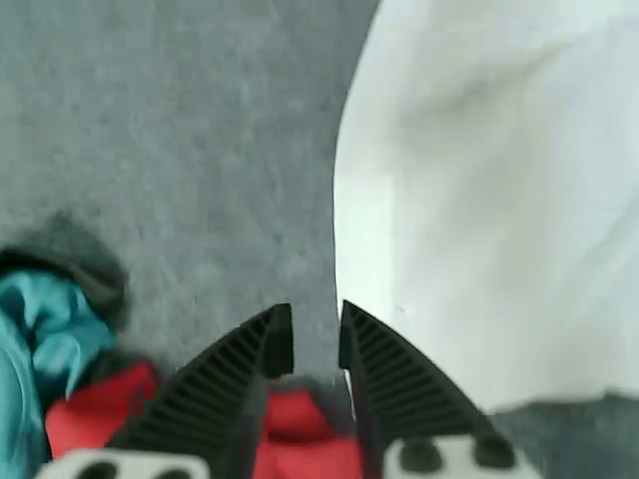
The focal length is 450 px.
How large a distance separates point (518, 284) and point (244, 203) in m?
0.144

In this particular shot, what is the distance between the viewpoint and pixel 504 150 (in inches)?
8.50

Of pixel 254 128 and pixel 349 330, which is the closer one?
pixel 349 330

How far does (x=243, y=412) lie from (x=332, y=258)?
14.5cm

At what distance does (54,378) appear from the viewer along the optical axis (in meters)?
0.222

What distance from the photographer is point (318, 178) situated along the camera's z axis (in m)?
0.224

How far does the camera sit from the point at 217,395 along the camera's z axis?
9.3 cm

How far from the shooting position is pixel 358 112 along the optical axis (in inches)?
8.65

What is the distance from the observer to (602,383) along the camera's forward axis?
0.240 meters

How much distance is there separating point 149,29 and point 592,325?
267mm

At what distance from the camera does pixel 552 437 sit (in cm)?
24.7

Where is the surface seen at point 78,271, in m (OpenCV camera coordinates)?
(-0.120, 0.019, 0.237)

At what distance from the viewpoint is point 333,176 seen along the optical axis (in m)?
0.224

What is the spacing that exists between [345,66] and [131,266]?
15.1 cm

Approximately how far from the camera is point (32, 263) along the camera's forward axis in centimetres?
23.7

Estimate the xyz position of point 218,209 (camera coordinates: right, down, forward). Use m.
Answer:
(-0.047, -0.014, 0.231)

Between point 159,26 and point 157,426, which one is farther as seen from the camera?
point 159,26

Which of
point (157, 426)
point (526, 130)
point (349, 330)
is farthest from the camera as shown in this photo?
point (526, 130)

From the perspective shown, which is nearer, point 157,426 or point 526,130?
point 157,426

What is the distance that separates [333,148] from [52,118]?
5.64 inches

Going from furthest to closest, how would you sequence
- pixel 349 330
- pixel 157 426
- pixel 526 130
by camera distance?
pixel 526 130 > pixel 349 330 > pixel 157 426

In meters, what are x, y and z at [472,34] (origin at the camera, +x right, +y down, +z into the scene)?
(0.072, -0.089, 0.201)

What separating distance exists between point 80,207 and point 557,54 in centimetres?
24.1
